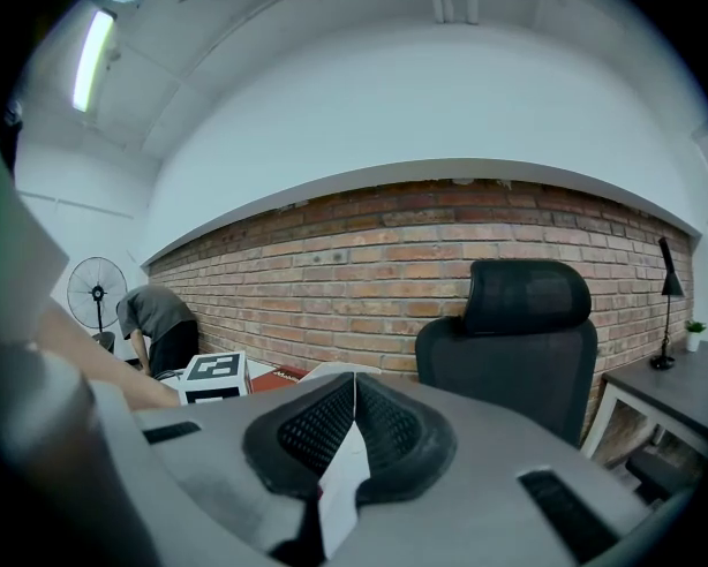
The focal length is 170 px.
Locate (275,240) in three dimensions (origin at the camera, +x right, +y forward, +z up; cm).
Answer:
(-33.4, 69.0, 18.2)

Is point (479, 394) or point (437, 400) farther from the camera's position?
point (479, 394)

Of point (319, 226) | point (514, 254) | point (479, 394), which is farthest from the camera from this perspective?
point (319, 226)

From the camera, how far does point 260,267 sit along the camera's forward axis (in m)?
0.713

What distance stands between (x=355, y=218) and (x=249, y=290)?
1.866ft

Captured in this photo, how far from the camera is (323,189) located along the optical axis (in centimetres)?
52.6

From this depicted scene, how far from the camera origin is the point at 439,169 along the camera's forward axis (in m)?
0.400

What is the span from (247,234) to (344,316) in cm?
62.2

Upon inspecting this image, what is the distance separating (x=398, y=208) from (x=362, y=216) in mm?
122

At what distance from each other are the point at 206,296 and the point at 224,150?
0.818 metres

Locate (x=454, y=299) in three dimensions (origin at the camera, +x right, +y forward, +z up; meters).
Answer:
(0.291, 0.459, -0.046)

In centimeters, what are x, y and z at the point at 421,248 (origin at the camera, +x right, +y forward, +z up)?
(20.3, 49.8, 10.6)

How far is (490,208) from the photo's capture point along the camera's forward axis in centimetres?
42.5

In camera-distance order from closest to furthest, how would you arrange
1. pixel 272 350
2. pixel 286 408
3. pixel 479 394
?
1. pixel 286 408
2. pixel 479 394
3. pixel 272 350

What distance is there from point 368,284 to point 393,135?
450 millimetres

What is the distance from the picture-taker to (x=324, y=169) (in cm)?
45.9

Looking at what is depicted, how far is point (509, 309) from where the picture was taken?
0.891 feet

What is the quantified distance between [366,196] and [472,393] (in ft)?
2.071

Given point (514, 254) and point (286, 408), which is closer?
point (286, 408)

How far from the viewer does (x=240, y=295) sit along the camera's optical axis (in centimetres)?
75.3

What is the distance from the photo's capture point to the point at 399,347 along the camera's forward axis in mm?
508

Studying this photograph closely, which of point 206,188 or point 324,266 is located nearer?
point 324,266

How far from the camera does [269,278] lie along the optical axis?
0.691 metres
